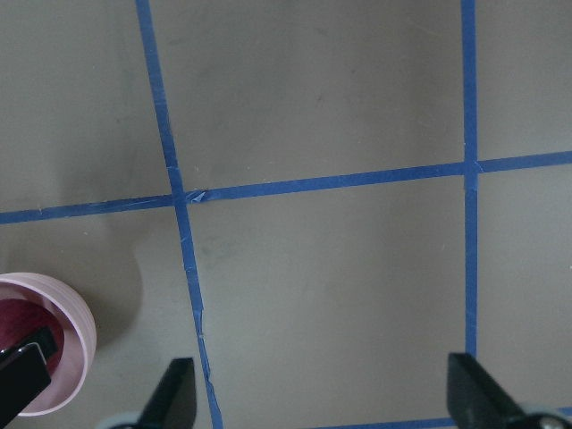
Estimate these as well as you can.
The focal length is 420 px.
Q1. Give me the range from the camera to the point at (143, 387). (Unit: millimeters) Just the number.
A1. 387

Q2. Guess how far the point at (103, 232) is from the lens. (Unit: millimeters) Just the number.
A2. 350

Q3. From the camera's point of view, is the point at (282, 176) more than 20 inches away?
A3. no

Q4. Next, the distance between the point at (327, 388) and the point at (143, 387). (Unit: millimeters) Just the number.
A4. 171

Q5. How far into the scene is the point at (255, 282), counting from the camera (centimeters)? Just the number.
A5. 35.7

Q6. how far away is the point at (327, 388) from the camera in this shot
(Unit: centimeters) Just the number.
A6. 38.0

